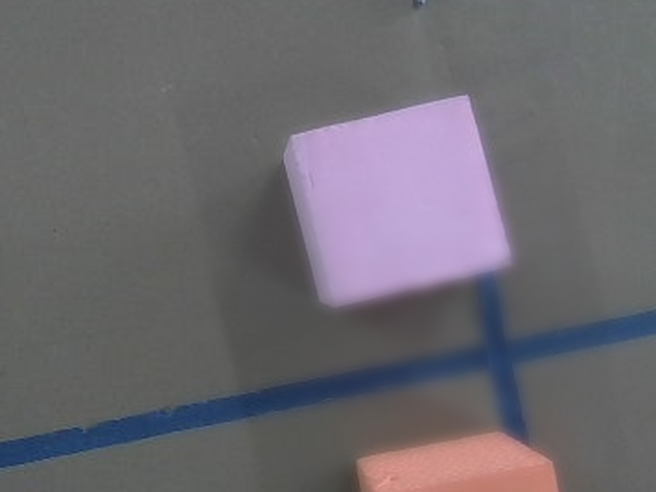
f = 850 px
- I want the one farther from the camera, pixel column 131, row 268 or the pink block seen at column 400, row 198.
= pixel column 131, row 268
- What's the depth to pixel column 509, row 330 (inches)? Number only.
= 13.7
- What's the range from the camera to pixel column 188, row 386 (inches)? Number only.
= 13.2
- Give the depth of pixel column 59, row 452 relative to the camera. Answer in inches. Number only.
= 13.0
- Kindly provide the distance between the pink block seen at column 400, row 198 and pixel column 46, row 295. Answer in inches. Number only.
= 5.8
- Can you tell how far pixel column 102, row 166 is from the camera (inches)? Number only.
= 13.2
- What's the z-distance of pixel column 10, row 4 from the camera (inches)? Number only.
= 13.2
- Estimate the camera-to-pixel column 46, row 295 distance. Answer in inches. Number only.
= 13.1
